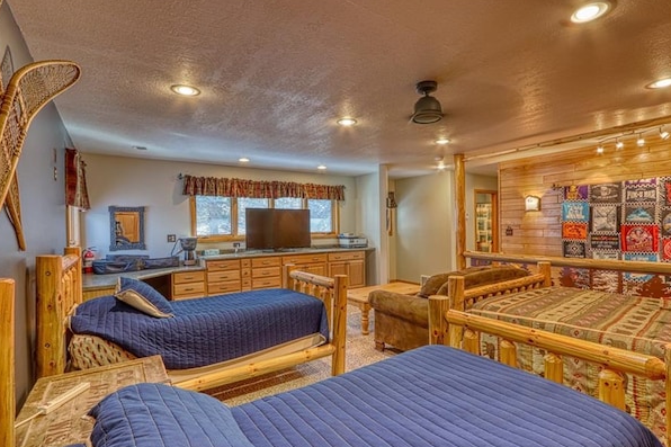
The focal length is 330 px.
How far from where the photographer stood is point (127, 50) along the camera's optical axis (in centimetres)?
197

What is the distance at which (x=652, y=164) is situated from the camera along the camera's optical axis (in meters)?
4.23

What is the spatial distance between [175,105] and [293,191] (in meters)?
3.55

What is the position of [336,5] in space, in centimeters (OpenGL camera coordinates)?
(0, 101, -155)

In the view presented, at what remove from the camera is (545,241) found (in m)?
5.29

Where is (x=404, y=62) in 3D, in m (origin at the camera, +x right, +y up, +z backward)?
(0.44, 1.02, -2.11)

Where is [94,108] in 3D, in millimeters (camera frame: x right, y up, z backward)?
(-2076, 988, -2940)

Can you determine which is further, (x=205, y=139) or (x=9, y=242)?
(x=205, y=139)

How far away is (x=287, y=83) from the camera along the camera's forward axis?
243 cm

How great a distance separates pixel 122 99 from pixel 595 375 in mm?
3816

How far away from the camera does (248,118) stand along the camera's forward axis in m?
3.22

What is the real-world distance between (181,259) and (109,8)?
420 cm

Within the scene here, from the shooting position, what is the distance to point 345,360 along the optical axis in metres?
3.08

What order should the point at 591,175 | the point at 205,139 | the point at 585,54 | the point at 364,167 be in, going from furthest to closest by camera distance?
the point at 364,167
the point at 591,175
the point at 205,139
the point at 585,54

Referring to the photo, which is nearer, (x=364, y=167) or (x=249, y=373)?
(x=249, y=373)

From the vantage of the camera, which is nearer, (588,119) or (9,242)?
(9,242)

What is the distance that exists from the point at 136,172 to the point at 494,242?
708 cm

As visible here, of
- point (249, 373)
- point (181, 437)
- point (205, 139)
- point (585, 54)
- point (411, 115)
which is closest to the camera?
point (181, 437)

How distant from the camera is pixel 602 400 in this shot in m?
1.34

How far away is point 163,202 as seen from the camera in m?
5.27

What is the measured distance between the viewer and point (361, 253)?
6.52 m

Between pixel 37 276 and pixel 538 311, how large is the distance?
10.2 ft

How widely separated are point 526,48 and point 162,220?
5.14 metres
